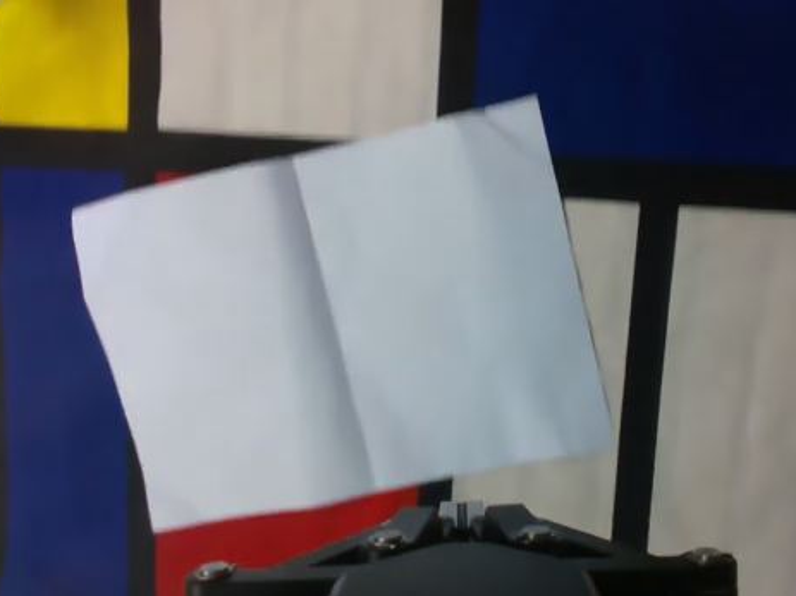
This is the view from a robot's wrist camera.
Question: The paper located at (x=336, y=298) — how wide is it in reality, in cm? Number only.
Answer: 20.4

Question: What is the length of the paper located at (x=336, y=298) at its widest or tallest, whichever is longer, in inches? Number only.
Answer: 11.3

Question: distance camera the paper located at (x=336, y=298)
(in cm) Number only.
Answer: 45.9

